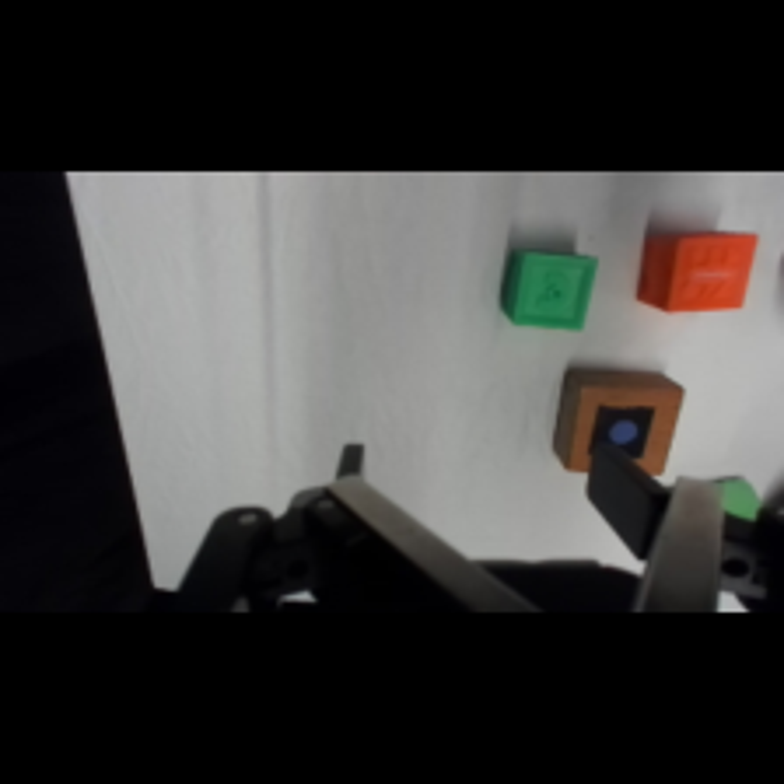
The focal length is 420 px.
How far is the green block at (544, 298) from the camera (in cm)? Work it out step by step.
True size ≈ 5.8 cm
Endpoints: (540, 327), (553, 251)
Apparent size = √((553 − 540)² + (327 − 251)²) = 77 px
Distance = focal length × true size / apparent size = 420 × 5.8 / 77 = 31.6 cm
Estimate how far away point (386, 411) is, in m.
0.424
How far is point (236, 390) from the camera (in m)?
0.428
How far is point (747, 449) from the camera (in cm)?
41.3
